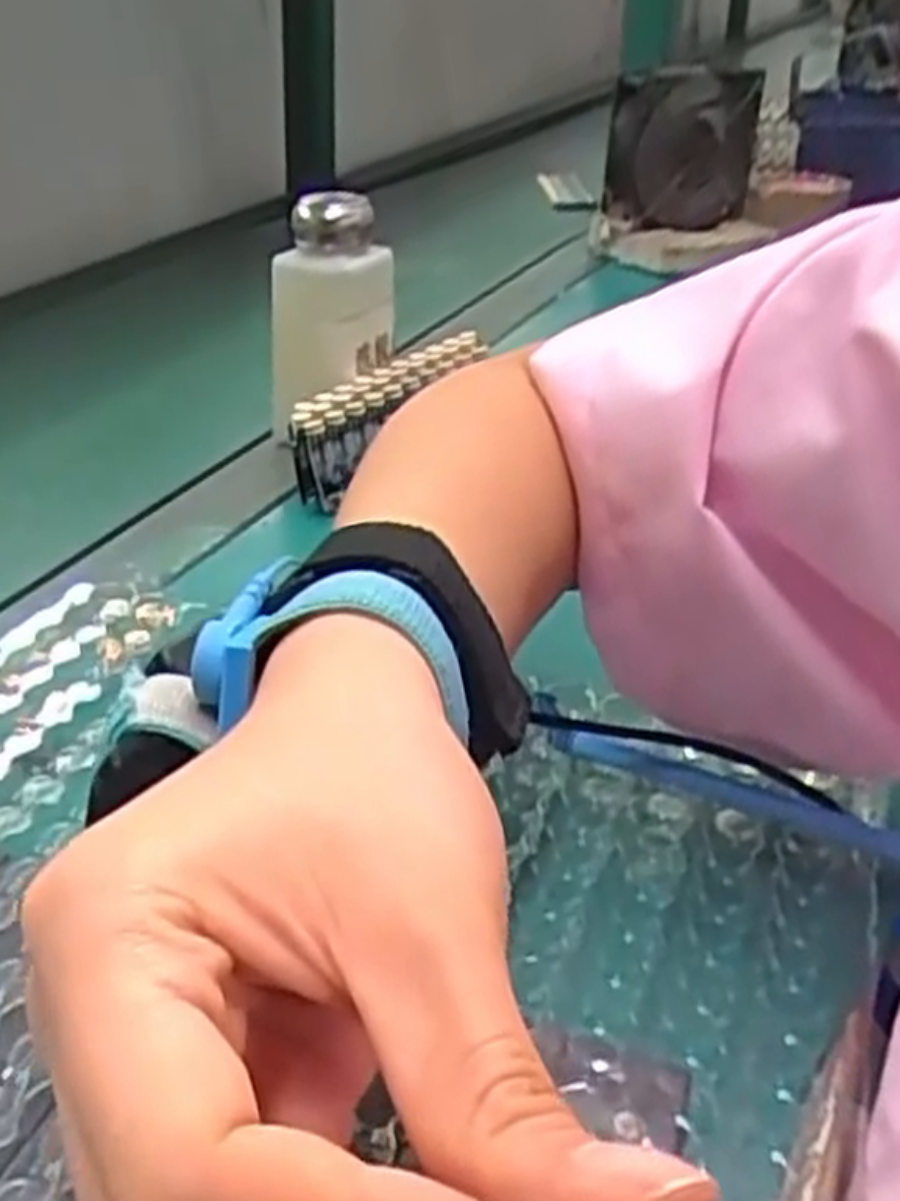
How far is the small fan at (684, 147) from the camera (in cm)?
105.4
